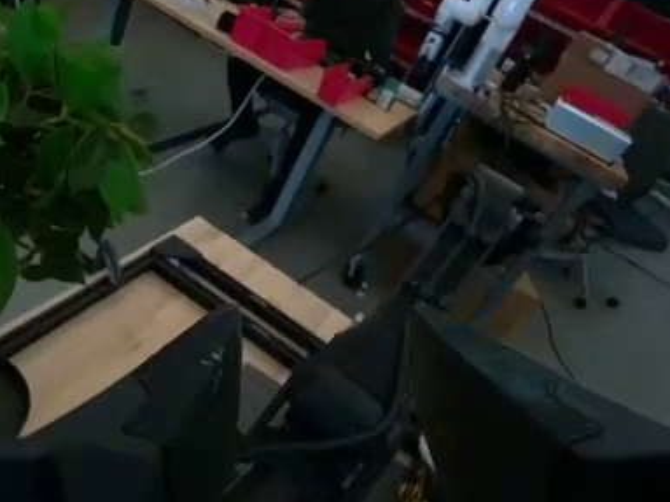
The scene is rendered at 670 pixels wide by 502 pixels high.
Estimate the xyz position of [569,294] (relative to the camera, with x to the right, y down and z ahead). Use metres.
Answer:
(1.412, 0.264, 3.587)

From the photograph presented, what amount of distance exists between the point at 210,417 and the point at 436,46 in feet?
8.809

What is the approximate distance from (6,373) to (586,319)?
11.266 feet

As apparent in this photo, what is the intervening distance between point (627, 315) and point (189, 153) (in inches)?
112.85

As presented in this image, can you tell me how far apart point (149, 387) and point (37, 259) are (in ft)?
1.089

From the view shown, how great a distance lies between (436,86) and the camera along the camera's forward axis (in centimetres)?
251.9

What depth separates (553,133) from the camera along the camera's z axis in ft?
7.032

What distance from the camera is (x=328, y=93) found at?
228.0 centimetres

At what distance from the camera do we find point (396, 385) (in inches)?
14.75

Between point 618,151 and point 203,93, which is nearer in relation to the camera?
point 618,151

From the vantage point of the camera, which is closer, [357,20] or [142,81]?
[357,20]

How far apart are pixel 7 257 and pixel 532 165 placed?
8.072 feet

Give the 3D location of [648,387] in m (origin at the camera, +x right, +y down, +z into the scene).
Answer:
(1.621, 0.710, 3.114)

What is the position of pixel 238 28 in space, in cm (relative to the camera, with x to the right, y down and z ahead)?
(-39.9, -91.5, 228.1)

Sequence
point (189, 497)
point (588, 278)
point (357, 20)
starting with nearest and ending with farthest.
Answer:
point (189, 497) < point (357, 20) < point (588, 278)

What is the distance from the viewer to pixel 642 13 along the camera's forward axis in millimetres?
4595

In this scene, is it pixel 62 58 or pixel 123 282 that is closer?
pixel 62 58

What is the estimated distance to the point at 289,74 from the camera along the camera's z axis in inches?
90.45

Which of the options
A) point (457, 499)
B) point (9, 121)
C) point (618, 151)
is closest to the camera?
point (457, 499)

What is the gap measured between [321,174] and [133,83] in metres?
1.277

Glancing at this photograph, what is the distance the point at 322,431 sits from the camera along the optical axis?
14.39 inches

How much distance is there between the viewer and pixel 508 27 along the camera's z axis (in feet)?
7.740

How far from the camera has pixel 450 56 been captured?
8.350 ft
